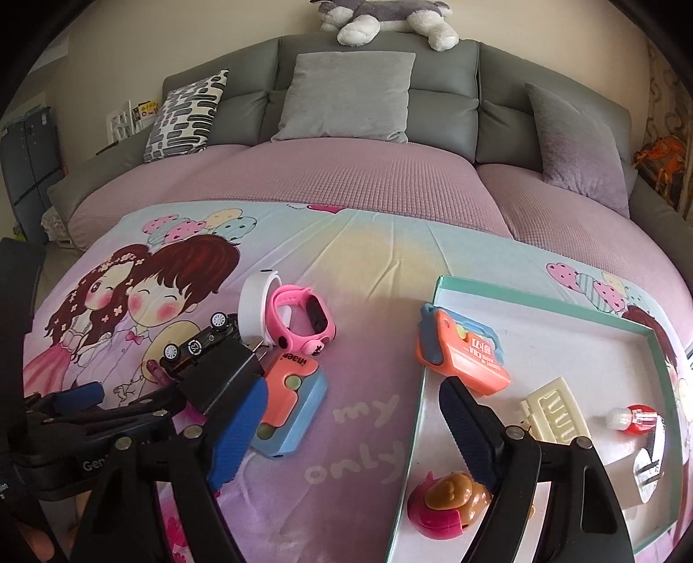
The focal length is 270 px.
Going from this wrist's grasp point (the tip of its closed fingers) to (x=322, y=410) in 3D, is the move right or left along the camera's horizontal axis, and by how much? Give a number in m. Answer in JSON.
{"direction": "left", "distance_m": 0.020}

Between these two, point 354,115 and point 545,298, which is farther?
point 354,115

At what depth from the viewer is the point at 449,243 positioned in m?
0.286

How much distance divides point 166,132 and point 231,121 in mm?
273

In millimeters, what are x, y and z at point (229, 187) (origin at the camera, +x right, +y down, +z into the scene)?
(-236, -230, 442)

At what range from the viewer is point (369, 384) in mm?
175

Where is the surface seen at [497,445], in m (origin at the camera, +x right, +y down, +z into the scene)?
(0.043, 0.041, 0.062)

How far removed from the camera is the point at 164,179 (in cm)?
57.9

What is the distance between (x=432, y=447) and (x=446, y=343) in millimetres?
66

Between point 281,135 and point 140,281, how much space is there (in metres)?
0.635

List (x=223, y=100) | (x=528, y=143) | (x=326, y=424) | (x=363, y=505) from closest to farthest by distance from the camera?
1. (x=363, y=505)
2. (x=326, y=424)
3. (x=528, y=143)
4. (x=223, y=100)

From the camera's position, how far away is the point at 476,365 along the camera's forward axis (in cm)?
13.9

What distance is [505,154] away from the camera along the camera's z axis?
0.654 m

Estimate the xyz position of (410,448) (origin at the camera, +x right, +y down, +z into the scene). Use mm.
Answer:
(36, 86, 142)

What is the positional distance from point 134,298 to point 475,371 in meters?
0.324

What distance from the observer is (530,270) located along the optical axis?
0.841ft

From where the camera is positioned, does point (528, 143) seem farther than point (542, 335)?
Yes

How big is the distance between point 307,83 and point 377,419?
0.883 m

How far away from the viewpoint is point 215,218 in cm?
32.8

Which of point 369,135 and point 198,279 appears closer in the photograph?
point 198,279

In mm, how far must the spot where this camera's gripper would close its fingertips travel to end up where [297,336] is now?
52

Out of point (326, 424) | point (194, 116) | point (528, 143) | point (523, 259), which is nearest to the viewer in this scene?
point (326, 424)

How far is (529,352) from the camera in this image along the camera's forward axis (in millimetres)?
181

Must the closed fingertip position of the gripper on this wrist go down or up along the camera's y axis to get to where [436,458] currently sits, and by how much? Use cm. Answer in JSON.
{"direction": "down", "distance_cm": 5.5}

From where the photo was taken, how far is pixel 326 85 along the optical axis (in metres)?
0.586

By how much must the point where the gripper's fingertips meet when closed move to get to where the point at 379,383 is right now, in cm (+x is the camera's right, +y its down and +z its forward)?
(1.8, 1.6, 4.6)

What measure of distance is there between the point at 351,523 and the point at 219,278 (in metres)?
0.236
